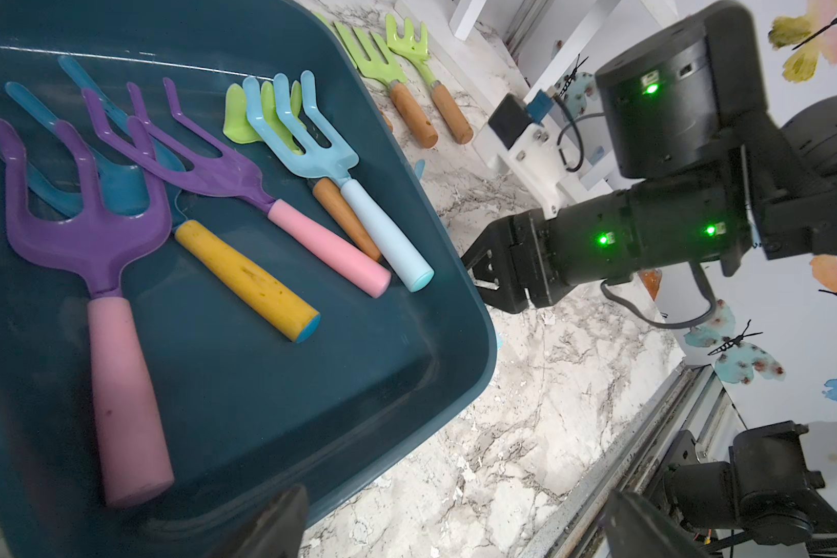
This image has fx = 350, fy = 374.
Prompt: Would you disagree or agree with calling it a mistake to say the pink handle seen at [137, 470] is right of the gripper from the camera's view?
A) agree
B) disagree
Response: A

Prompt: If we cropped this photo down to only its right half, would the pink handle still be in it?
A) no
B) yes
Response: A

